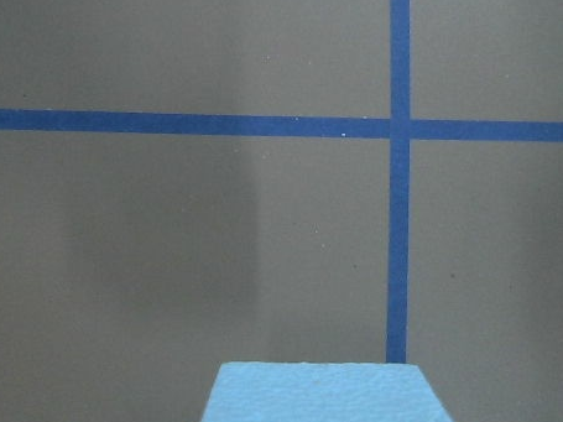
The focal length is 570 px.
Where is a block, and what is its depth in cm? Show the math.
Position in the image: (271, 411)
Edges: (204, 411), (446, 411)
Size in pixels = 446 - 204 = 242 px
Physical size ≈ 5.9 cm
Distance from the camera = focal length · physical size / size in pixels = 570 · 5.9 / 242 = 13.9 cm
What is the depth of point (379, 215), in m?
0.285
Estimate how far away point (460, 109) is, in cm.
28.8
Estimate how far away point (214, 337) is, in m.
0.280
